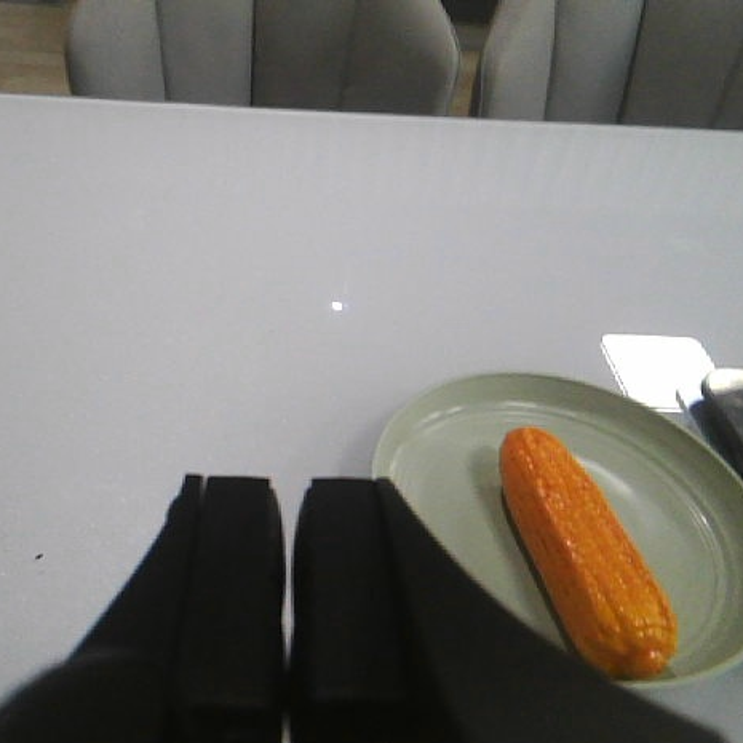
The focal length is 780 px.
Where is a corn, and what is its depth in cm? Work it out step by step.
Pixel: (615, 614)
Endpoints: (506, 436), (653, 674)
Apparent span = sqrt((653 - 506)^2 + (674 - 436)^2) = 280 px
Real span: about 12.8 cm
Depth = focal length * real span / apparent span = 780 * 12.8 / 280 = 35.7 cm
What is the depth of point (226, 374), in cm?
50.4
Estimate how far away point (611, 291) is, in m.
0.611
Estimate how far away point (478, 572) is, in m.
0.380
